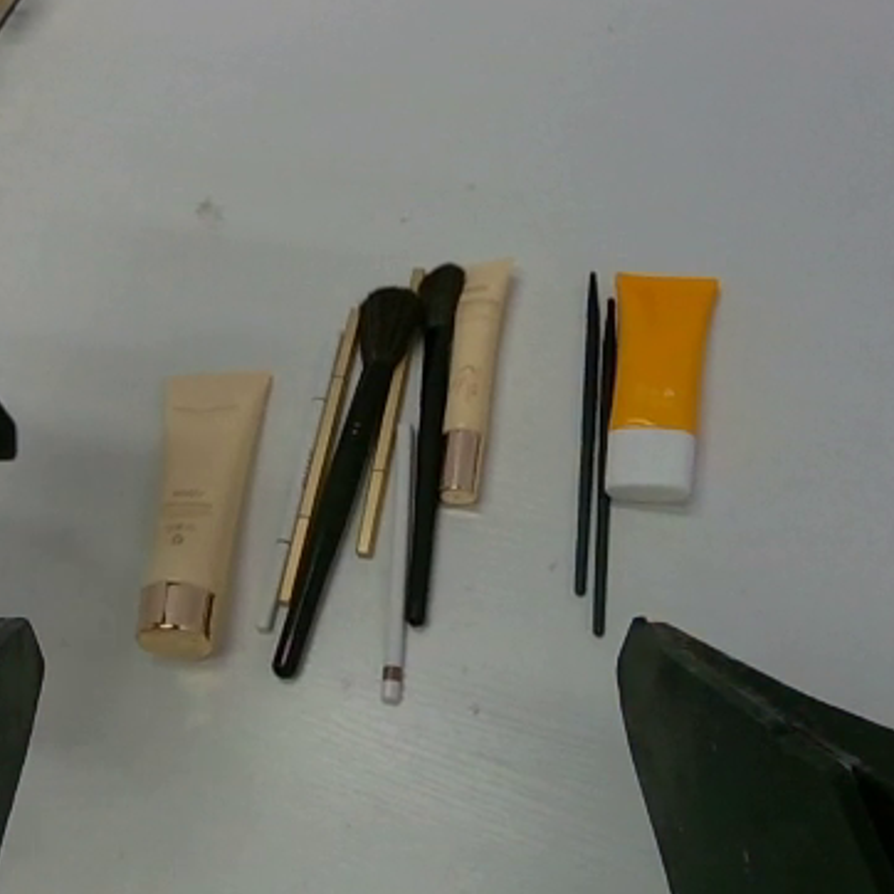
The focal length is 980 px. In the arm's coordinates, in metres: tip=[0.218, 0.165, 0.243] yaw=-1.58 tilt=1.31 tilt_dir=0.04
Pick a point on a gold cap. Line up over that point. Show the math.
Gold cap: pixel (174, 608)
Going straight down, the gripper lands at: (452, 840)
Offset right in the image: about -0.104 m
Offset up in the image: about 0.088 m
Image right, in the arm's axes = (cos(yaw), sin(yaw)) = (cos(-1.58), sin(-1.58)) = (-0.009, -1.000)
Image up, in the arm's axes = (-sin(yaw), cos(yaw)) = (1.000, -0.009)
Move = offset right * image right + offset up * image up = -0.104 * (-0.009, -1.000) + 0.088 * (1.000, -0.009) = (0.089, 0.103) m
Goal = tip + move = (0.218, 0.165) + (0.089, 0.103) = (0.307, 0.268) m
Distance to move = sqrt(0.089^2 + 0.103^2) = 0.136 m
Lined up before moving (within 0.02 m)? 0.136 >= 0.02, so no
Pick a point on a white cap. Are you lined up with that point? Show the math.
White cap: pixel (645, 460)
Going straight down, the gripper lands at: (452, 840)
Offset right in the image: about 0.089 m
Offset up in the image: about 0.144 m
Image right, in the arm's axes = (cos(yaw), sin(yaw)) = (cos(-1.58), sin(-1.58)) = (-0.009, -1.000)
Image up, in the arm's axes = (-sin(yaw), cos(yaw)) = (1.000, -0.009)
Move = offset right * image right + offset up * image up = 0.089 * (-0.009, -1.000) + 0.144 * (1.000, -0.009) = (0.143, -0.090) m
Goal = tip + move = (0.218, 0.165) + (0.143, -0.090) = (0.361, 0.075) m
Distance to move = sqrt(0.143^2 + (-0.090)^2) = 0.169 m
Lined up (within 0.02 m)? 0.169 >= 0.02, so no
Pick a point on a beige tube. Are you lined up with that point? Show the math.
Beige tube: pixel (213, 408)
Going straight down, the gripper lands at: (452, 840)
Offset right in the image: about -0.099 m
Offset up in the image: about 0.195 m
Image right, in the arm's axes = (cos(yaw), sin(yaw)) = (cos(-1.58), sin(-1.58)) = (-0.009, -1.000)
Image up, in the arm's axes = (-sin(yaw), cos(yaw)) = (1.000, -0.009)
Move = offset right * image right + offset up * image up = -0.099 * (-0.009, -1.000) + 0.195 * (1.000, -0.009) = (0.196, 0.097) m
Goal = tip + move = (0.218, 0.165) + (0.196, 0.097) = (0.414, 0.262) m
Distance to move = sqrt(0.196^2 + 0.097^2) = 0.219 m
Lined up (within 0.02 m)? 0.219 >= 0.02, so no
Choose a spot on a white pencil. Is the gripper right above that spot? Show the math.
White pencil: pixel (398, 539)
Going straight down, the gripper lands at: (452, 840)
Offset right in the image: about -0.015 m
Offset up in the image: about 0.123 m
Image right, in the arm's axes = (cos(yaw), sin(yaw)) = (cos(-1.58), sin(-1.58)) = (-0.009, -1.000)
Image up, in the arm's axes = (-sin(yaw), cos(yaw)) = (1.000, -0.009)
Move = offset right * image right + offset up * image up = -0.015 * (-0.009, -1.000) + 0.123 * (1.000, -0.009) = (0.123, 0.014) m
Goal = tip + move = (0.218, 0.165) + (0.123, 0.014) = (0.341, 0.179) m
Distance to move = sqrt(0.123^2 + 0.014^2) = 0.124 m
Lined up (within 0.02 m)? 0.124 >= 0.02, so no
